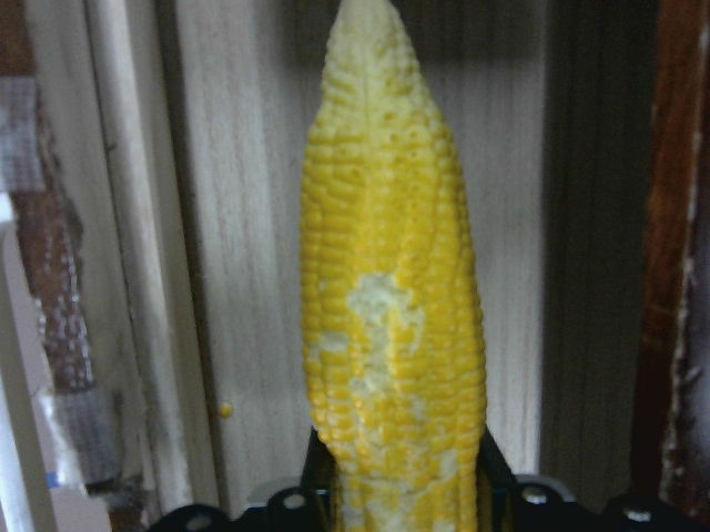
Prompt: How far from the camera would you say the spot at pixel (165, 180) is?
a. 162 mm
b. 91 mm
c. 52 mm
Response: a.

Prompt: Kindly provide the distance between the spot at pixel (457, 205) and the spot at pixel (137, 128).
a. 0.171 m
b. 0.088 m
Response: b.

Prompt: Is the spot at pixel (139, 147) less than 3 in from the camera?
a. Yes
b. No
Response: b.

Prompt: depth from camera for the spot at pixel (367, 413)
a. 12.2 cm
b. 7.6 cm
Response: a.

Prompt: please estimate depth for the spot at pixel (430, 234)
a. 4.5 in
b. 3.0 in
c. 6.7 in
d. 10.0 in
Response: a.

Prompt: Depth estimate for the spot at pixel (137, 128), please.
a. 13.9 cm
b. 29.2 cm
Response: a.

